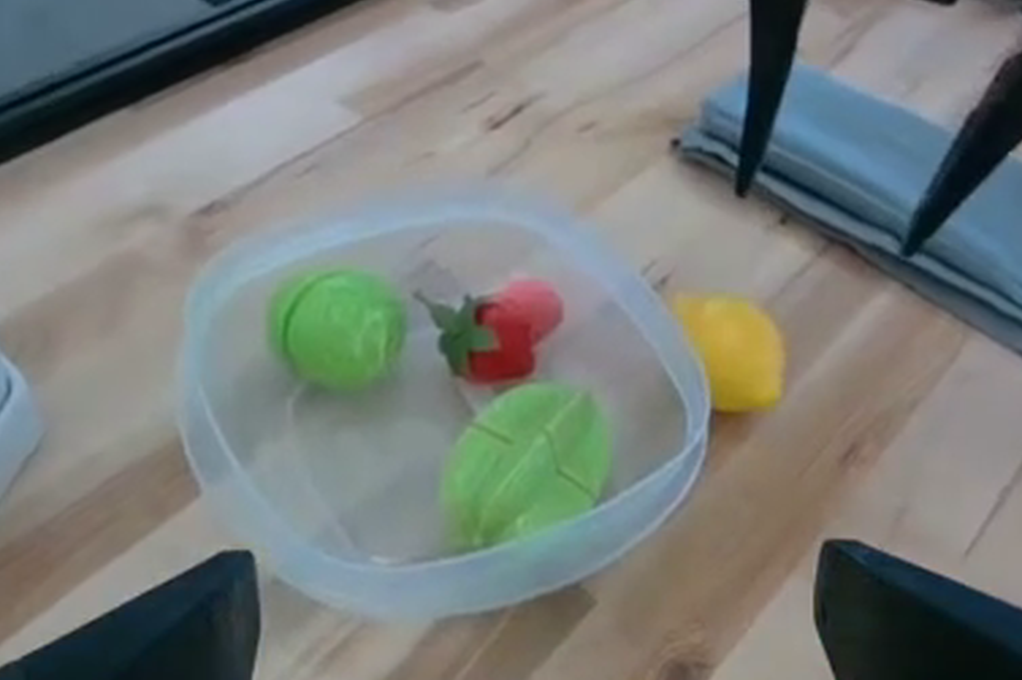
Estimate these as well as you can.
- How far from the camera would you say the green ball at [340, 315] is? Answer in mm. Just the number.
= 324
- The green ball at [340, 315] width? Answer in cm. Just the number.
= 5.1
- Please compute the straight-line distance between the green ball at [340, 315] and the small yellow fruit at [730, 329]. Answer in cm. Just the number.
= 15.1
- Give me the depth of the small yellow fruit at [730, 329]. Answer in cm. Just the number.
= 34.2
